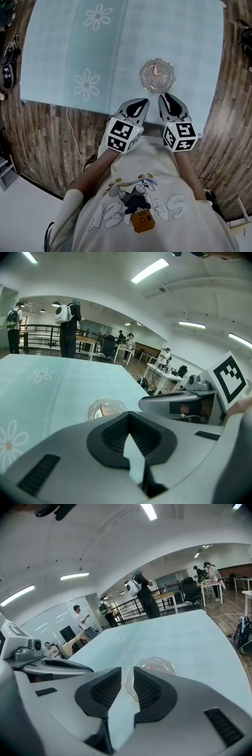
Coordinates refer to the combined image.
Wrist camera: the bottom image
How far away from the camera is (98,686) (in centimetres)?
6.1

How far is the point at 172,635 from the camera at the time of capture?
0.350 metres

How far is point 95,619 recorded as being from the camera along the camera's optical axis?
3.784 m

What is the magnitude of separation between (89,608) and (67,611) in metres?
1.091

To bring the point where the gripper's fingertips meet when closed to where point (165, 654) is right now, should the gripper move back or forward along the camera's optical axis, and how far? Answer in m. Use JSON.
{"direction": "forward", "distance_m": 0.164}

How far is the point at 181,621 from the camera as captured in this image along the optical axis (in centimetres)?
40.7

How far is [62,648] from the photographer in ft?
7.225

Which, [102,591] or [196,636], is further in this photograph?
[102,591]

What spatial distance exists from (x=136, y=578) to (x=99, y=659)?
1766mm

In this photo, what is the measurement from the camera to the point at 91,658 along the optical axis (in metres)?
0.509

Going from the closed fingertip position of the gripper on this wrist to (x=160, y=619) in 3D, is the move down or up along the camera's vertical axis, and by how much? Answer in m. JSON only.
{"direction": "up", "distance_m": 0.138}

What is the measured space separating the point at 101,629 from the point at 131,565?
3369mm

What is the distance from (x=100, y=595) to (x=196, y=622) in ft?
15.031

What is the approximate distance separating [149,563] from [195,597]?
82.54 inches

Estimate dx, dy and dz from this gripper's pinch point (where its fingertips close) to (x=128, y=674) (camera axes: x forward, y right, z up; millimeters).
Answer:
(164, 11, -121)

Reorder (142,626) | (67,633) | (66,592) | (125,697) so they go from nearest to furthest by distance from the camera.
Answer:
(125,697) → (142,626) → (67,633) → (66,592)

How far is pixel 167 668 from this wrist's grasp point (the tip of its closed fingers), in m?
0.168

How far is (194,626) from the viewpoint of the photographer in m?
0.310

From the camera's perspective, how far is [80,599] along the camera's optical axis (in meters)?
3.205

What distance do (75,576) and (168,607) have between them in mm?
3889

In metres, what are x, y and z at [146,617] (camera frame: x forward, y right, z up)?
(2.975, 0.819, 0.499)

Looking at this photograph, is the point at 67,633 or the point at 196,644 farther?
the point at 67,633

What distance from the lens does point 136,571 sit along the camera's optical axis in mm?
2668

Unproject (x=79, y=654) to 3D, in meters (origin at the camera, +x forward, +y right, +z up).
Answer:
(0.699, -0.491, -0.249)

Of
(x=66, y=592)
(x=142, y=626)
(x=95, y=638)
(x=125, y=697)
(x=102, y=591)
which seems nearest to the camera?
(x=125, y=697)

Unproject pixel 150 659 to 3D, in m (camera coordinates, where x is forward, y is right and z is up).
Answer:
(0.255, 0.091, -0.111)
